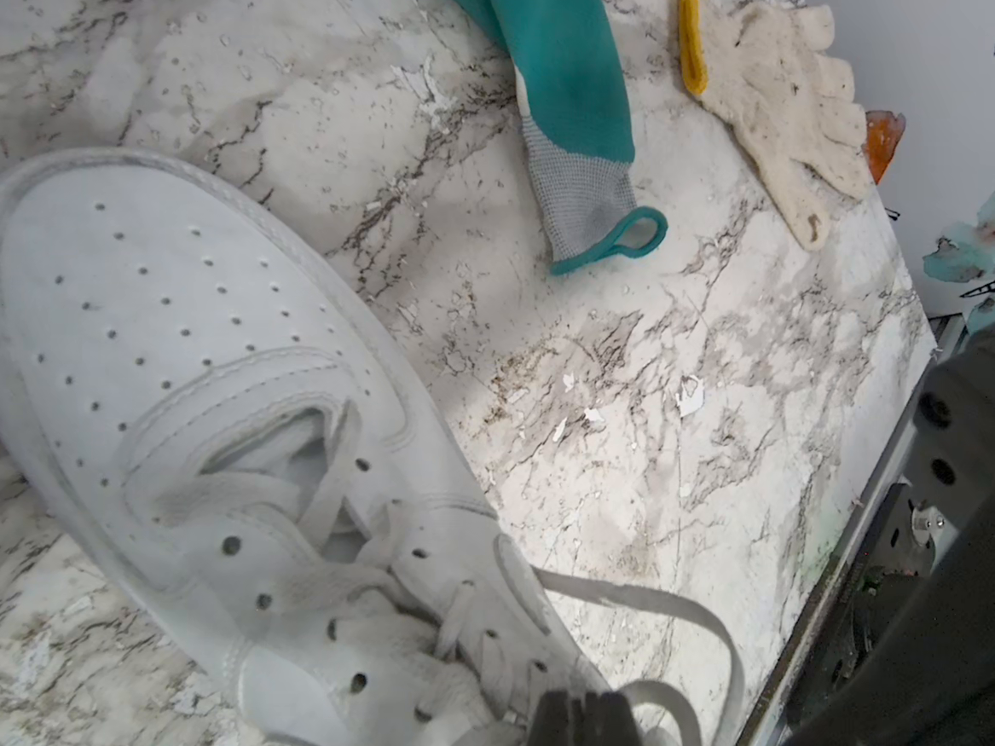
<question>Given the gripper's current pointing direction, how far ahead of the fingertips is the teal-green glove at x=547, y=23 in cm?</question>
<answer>21.5</answer>
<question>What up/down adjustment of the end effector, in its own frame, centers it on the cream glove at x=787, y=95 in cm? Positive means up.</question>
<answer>+8.2</answer>
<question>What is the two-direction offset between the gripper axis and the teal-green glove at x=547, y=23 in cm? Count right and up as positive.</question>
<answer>[-1.2, +10.9]</answer>
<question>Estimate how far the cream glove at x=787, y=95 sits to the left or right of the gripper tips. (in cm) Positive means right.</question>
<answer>+14.2</answer>
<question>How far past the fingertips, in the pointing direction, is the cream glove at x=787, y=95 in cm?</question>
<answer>36.5</answer>
